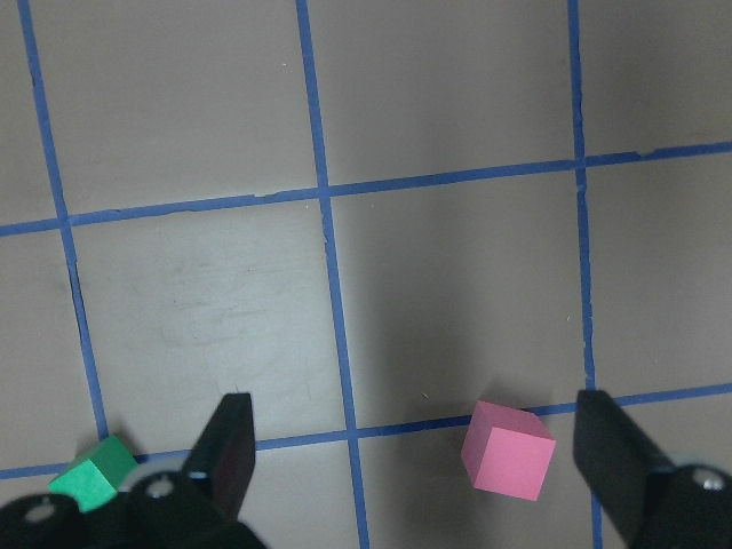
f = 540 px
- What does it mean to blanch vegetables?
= Boil them briefly, then cool them quickly.
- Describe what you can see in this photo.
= The camera looks down at a grey surface marked with blue lines. A green block sits near the lower left and a pink block near the lower right. Dark gripper fingers reach in from the bottom of the view.
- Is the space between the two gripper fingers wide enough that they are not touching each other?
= Yes, they are apart.
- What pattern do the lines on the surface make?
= The blue lines cross each other to form a grid.
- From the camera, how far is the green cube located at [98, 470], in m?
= 0.474
